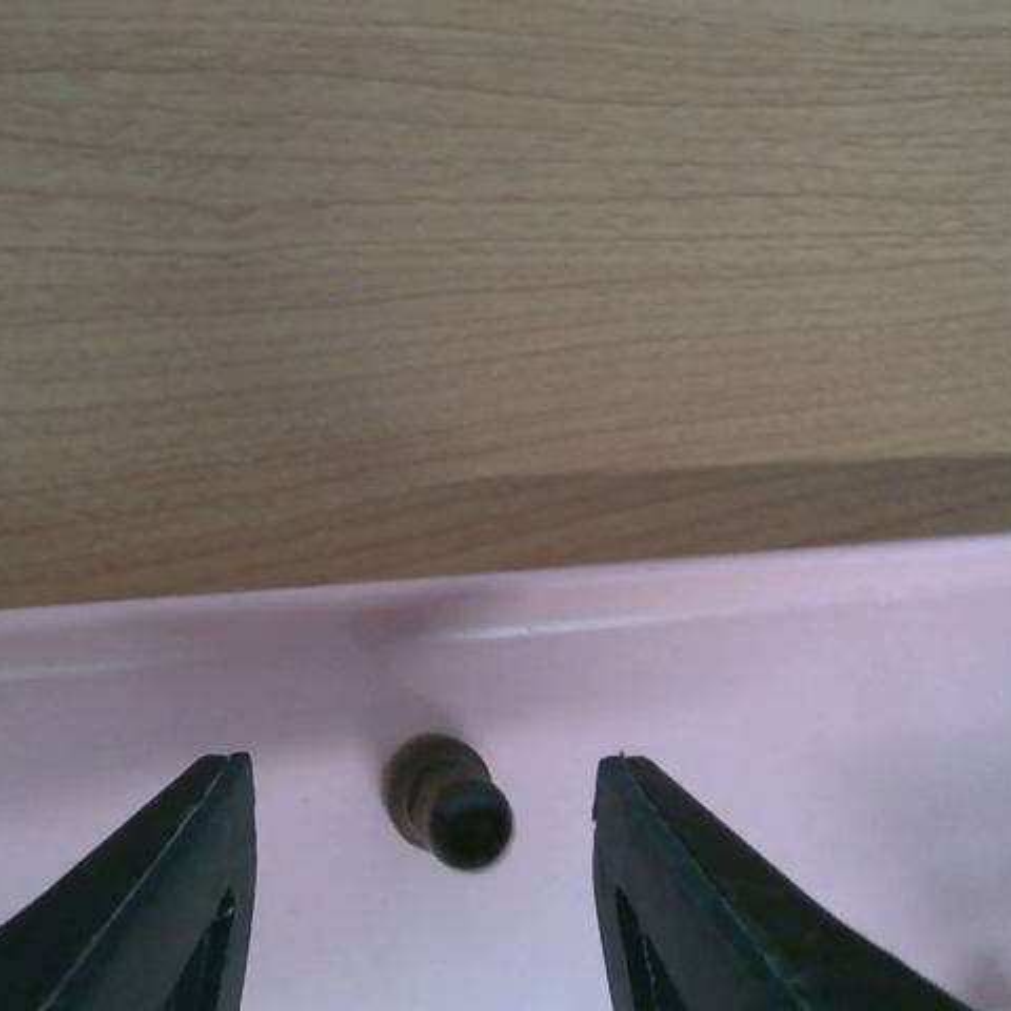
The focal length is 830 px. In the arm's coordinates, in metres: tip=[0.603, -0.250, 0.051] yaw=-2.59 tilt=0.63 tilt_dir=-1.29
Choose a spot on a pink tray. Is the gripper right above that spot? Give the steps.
Pink tray: pixel (851, 696)
Spot straight below the gripper: (420, 799)
Gap right in the picture ≈ 0.077 m
Gap up in the picture ≈ 0.011 m
Picture right, in the arm's axes = (cos(yaw), sin(yaw)) = (cos(-2.59), sin(-2.59)) = (-0.852, -0.524)
Picture up, in the arm's axes = (-sin(yaw), cos(yaw)) = (0.524, -0.852)
Move = gap right * picture right + gap up * picture up = 0.077 * (-0.852, -0.524) + 0.011 * (0.524, -0.852) = (-0.060, -0.050) m
Target = tip + move = (0.603, -0.250) + (-0.060, -0.050) = (0.543, -0.300) m
Length of the move = sqrt((-0.060)^2 + (-0.050)^2) = 0.078 m
Lined up (within 0.02 m)? 0.078 >= 0.02, so no
